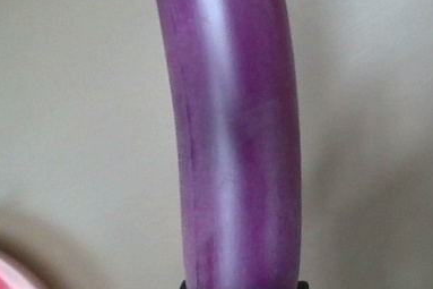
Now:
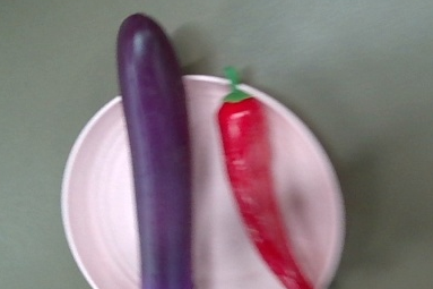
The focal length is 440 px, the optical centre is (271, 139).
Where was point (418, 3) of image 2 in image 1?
[134, 157]
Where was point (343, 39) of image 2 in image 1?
[73, 190]
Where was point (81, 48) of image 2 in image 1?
out of view
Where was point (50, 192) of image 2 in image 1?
out of view
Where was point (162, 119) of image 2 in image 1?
out of view
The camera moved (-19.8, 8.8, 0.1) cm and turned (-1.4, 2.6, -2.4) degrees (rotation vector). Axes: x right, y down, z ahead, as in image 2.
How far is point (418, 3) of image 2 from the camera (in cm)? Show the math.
Same point in image 1: (134, 157)
Lens distortion: small
With the camera's turn undone = (134, 157) rotated by (1.4, -2.6, 2.4) degrees = (111, 140)
Parallax in x = 111 − 418 = -307 px
Pixels from centre = 111 − 271 = -160 px
Depth = (focal length × move right − pixels from centre × move ahead) ÷ parallax = (440 × (-19.8) − (-160) × 0.1) ÷ (-307) = (-8712 − (-16)) ÷ (-307) = -8696 ÷ (-307) = 28.3 cm
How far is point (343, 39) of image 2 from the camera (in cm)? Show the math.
Same point in image 1: (73, 190)
Lens distortion: small
With the camera's turn undone = (73, 190) rotated by (1.4, -2.6, 2.4) degrees = (47, 171)
Parallax in x = 47 − 343 = -296 px
Pixels from centre = 47 − 271 = -224 px
Depth = (focal length × move right − pixels from centre × move ahead) ÷ parallax = (440 × (-19.8) − (-224) × 0.1) ÷ (-296) = (-8712 − (-22.4)) ÷ (-296) = -8689.6 ÷ (-296) = 29.4 cm
